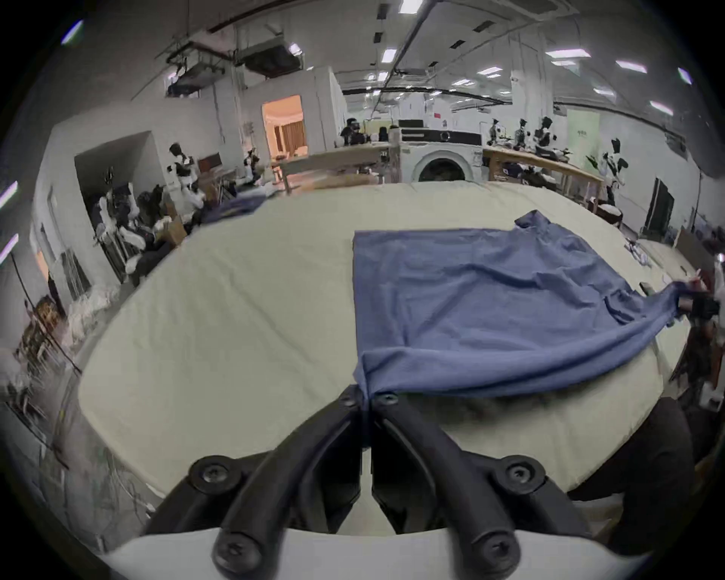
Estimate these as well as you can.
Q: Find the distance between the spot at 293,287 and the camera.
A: 36.6 cm
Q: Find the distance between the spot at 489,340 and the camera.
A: 23.3 cm
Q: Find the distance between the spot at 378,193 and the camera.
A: 80.7 cm
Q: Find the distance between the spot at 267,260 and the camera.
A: 45.1 cm
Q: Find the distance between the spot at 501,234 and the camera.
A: 41.8 cm
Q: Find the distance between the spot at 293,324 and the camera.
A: 29.8 cm
